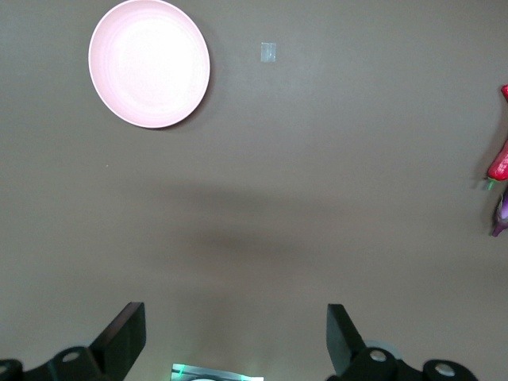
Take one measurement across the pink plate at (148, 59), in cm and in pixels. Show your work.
Actual size ≈ 19.4 cm
Opposite edges: (89, 64), (209, 64)
Size in pixels = 209 − 89 = 120 px
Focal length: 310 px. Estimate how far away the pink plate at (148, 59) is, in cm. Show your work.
Depth = focal length × actual size ÷ size in pixels = 310 × 19.4 ÷ 120 = 50.1 cm
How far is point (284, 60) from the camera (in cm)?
51.1
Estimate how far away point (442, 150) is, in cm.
53.8
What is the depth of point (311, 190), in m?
0.56
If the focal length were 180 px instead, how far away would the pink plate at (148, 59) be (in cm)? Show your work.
Depth = focal length × actual size ÷ size in pixels = 180 × 19.4 ÷ 120 = 29.1 cm
